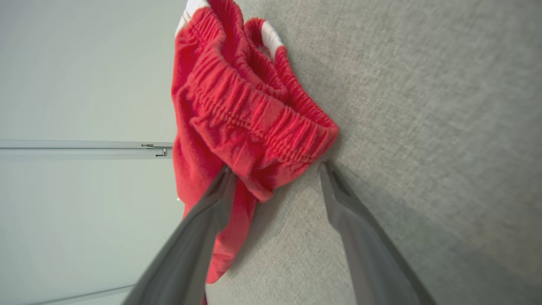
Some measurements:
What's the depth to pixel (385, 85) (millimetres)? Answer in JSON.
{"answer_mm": 76}

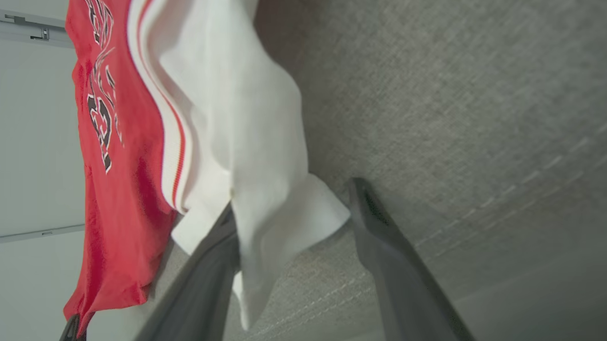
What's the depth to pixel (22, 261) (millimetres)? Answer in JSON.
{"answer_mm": 963}

